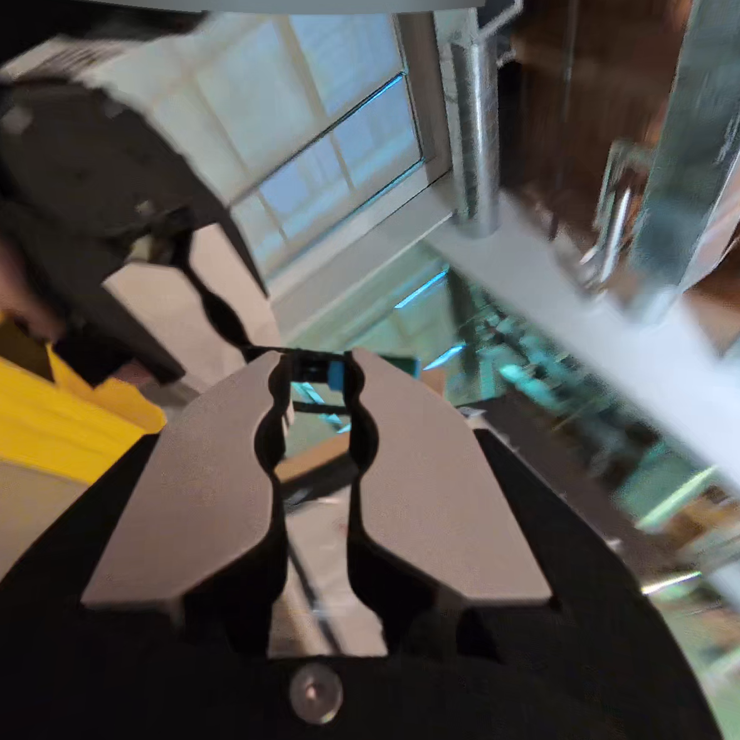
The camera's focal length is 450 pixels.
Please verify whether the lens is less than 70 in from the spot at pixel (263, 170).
no
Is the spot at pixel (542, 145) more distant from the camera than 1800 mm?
yes
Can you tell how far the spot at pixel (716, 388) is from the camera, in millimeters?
~2744 mm
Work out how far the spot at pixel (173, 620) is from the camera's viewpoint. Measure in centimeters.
~5.8 cm
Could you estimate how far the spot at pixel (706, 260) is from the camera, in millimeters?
~2453 mm
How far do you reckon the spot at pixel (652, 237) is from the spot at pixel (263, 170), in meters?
~2.365 m
